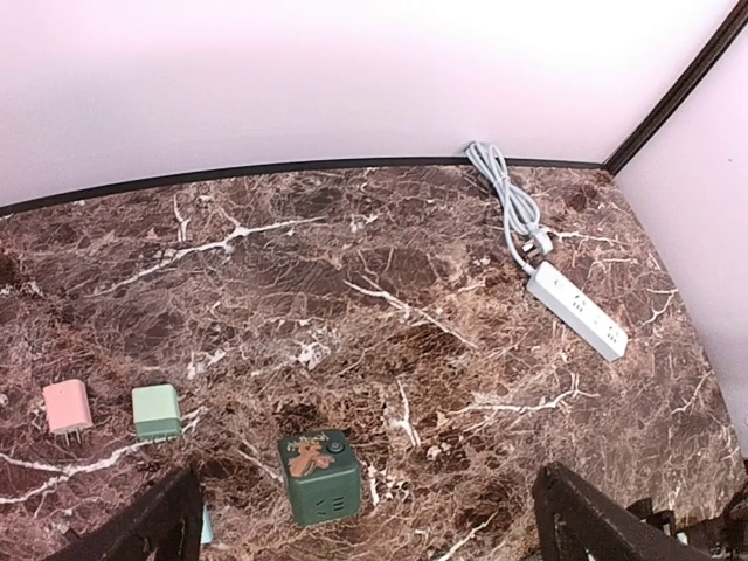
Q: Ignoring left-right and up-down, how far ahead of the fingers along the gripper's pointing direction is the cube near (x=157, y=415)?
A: 167 mm.
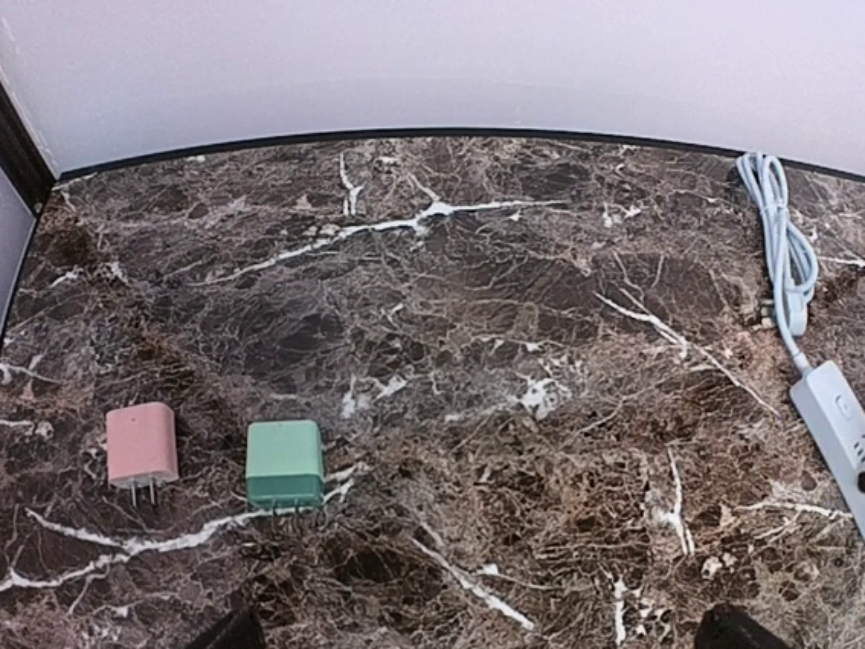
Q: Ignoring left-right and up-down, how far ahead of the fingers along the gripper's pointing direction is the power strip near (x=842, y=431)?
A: 221 mm.
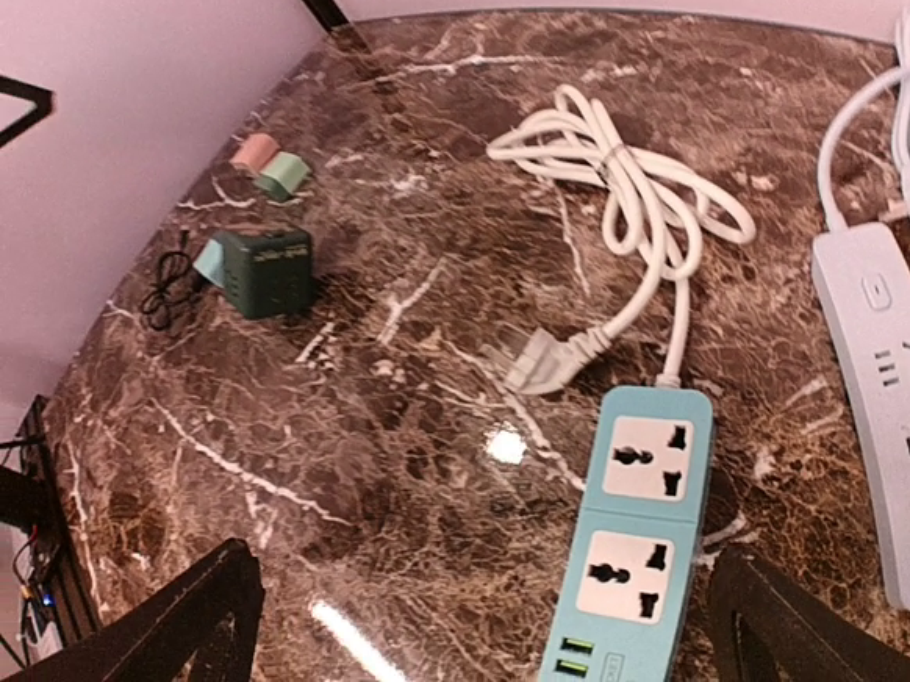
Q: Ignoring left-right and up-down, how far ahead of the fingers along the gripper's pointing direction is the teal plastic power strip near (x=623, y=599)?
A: 53 mm.
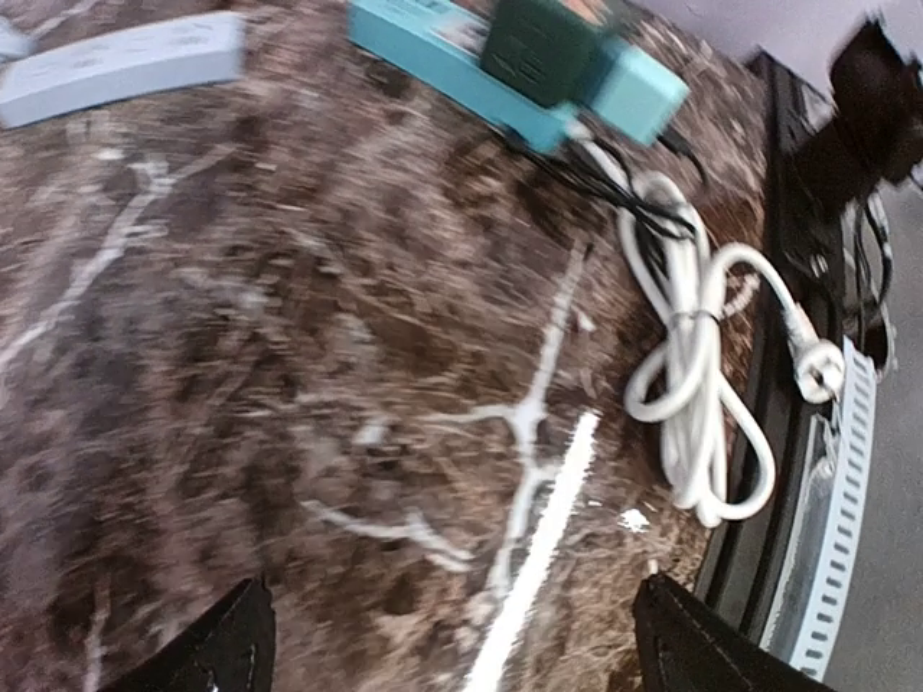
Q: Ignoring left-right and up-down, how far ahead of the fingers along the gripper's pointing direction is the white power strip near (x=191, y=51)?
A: 208 mm.
